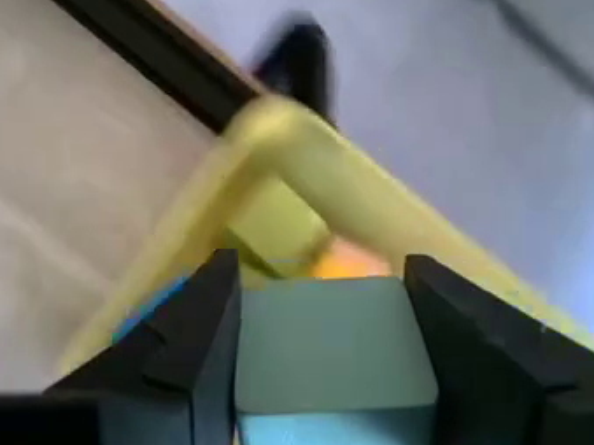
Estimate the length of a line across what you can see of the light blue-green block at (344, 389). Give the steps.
True span: about 2.8 cm
Edge pixels: (235, 389), (437, 389)
Span in the image = 437 - 235 = 202 px
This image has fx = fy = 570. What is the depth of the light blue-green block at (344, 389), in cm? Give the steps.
Distance = focal length * true span / span in the image = 570 * 2.8 / 202 = 7.9 cm
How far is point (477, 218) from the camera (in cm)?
138.2
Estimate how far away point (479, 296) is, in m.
0.083
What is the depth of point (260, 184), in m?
0.227
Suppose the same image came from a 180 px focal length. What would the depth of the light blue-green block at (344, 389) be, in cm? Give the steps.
Distance = focal length * true span / span in the image = 180 * 2.8 / 202 = 2.5 cm
